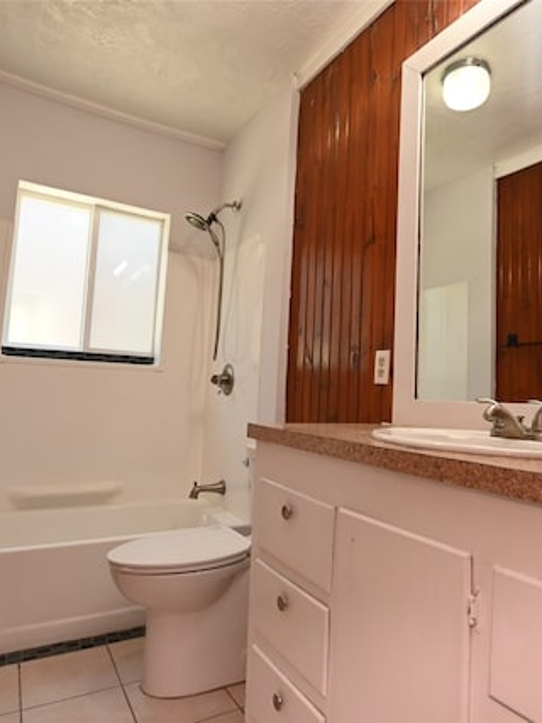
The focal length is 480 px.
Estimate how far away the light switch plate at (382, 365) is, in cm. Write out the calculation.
Opposite edges: (382, 349), (381, 385)
Actual span ≈ 12.5 cm
Span in pixels = √((382 − 381)² + (385 − 349)²) = 36 px
Distance from the camera = focal length × actual span / span in pixels = 480 × 12.5 / 36 = 166.7 cm
